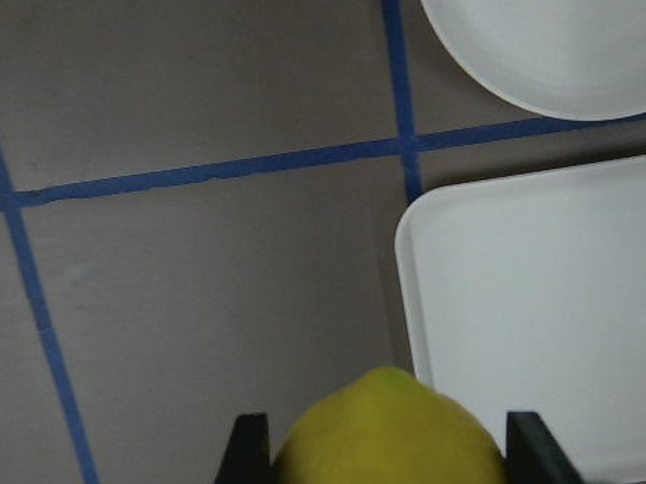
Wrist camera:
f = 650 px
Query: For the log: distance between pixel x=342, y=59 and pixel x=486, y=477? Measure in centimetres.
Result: 26.8 centimetres
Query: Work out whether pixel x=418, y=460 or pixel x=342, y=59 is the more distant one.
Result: Pixel x=342, y=59
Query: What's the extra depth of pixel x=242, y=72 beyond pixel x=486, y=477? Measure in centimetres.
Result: 22.3 centimetres
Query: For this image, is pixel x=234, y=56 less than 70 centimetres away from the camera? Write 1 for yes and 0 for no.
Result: 1
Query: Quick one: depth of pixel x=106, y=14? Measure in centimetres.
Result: 35.3 centimetres
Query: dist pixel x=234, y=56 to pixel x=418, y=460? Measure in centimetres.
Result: 27.6 centimetres
